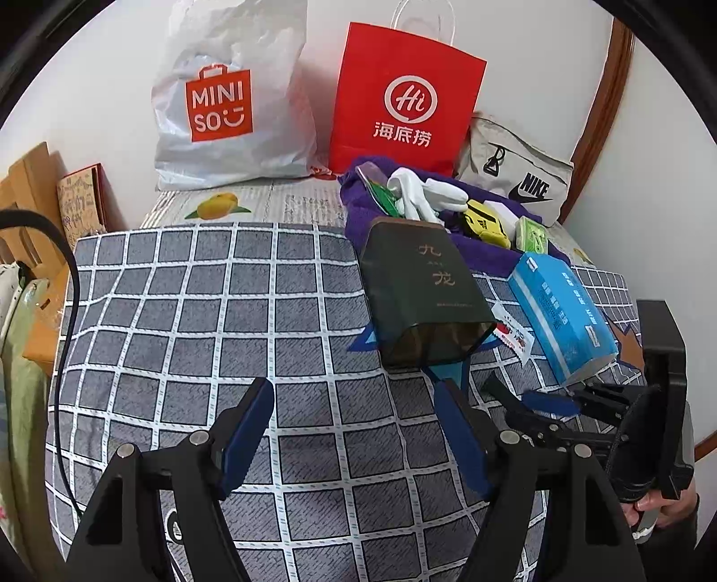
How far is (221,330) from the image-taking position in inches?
8.04

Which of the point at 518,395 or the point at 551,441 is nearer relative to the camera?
the point at 551,441

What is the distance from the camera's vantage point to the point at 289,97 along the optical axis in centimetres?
25.7

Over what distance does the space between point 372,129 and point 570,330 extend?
0.40 metres

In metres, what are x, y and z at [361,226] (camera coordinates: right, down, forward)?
(0.008, -0.080, 0.250)

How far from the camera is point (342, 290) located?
251 mm

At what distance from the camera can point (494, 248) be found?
29.7 centimetres

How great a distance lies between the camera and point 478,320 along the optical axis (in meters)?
0.18

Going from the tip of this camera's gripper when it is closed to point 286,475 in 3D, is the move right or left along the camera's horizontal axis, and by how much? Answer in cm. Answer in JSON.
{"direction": "left", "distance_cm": 4.2}

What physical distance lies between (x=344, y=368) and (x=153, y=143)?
613mm

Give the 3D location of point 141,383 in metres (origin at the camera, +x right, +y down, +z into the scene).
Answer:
(-0.160, 0.054, 0.157)

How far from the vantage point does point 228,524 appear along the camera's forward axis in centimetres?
11.7

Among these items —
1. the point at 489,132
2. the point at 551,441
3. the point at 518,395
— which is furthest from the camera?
the point at 489,132

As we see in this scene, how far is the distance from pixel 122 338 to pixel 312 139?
1.225 feet

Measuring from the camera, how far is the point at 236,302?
0.22 metres

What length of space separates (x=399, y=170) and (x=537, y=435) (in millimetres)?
326

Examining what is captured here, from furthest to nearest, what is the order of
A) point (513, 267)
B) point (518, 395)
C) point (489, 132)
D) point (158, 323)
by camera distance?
point (489, 132), point (513, 267), point (518, 395), point (158, 323)

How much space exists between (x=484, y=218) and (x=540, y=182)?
0.24 m

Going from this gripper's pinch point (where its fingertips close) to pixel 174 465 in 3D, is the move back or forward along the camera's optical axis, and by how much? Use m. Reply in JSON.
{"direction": "back", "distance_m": 0.075}

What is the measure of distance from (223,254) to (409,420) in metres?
0.22

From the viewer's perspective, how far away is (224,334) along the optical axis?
0.20 metres

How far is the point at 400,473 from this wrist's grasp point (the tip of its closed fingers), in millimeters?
84

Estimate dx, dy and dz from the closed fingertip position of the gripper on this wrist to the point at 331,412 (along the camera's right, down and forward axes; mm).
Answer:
(-15, 34, 49)

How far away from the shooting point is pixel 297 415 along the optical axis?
0.17m

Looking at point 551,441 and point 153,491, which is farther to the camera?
point 551,441

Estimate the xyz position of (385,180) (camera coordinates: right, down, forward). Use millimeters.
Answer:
(49, -205, 396)

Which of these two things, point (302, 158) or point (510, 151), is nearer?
point (302, 158)
